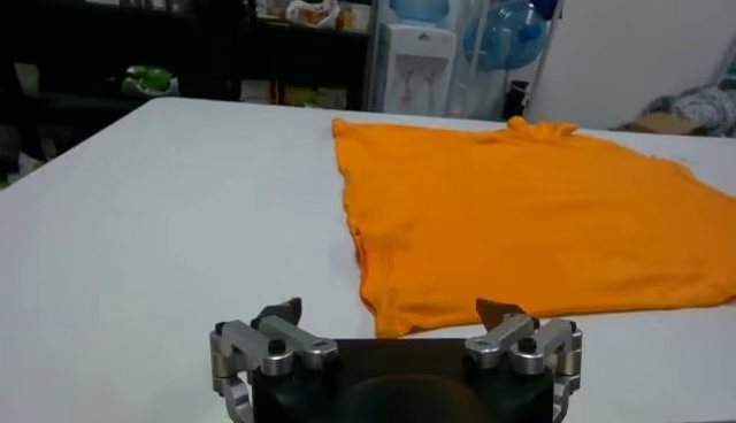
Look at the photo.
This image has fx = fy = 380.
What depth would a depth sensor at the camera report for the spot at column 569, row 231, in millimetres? 380
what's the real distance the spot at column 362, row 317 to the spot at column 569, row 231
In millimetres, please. 246
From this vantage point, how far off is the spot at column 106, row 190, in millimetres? 368
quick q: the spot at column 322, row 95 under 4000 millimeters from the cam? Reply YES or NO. YES
